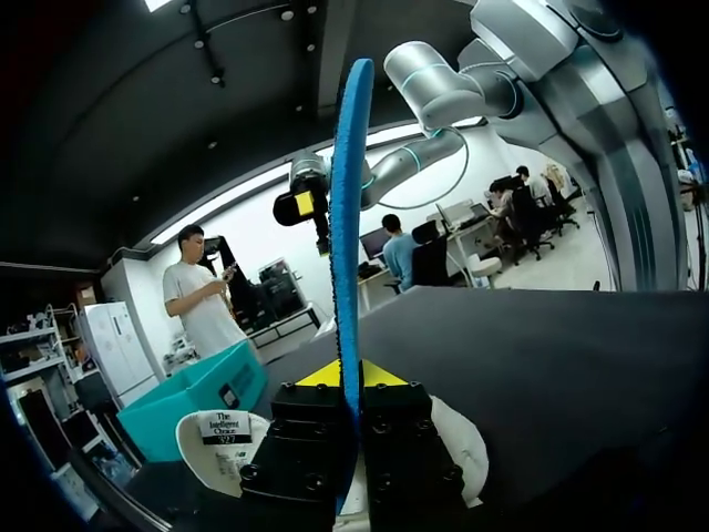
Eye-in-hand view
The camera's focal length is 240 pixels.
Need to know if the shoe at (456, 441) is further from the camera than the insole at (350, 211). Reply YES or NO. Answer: YES
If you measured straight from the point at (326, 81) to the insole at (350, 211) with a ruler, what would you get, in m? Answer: 2.987
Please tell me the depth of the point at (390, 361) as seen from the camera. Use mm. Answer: 438
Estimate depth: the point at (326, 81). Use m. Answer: 2.062
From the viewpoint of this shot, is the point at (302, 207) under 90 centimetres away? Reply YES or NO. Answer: YES
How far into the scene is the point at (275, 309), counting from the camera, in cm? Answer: 263.1
